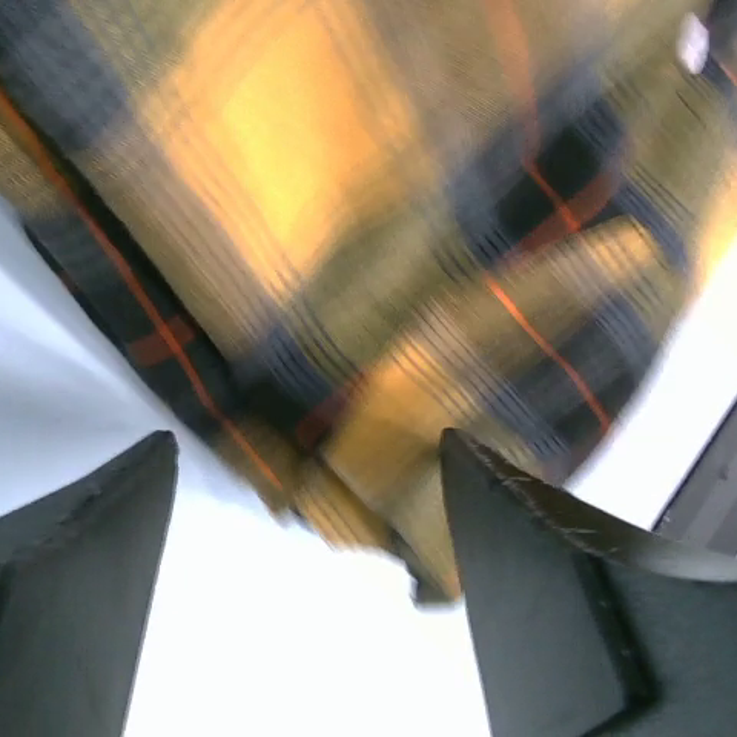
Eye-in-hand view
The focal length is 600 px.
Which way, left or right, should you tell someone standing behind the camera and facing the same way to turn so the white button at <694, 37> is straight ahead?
right
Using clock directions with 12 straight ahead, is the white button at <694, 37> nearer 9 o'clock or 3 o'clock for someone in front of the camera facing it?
9 o'clock
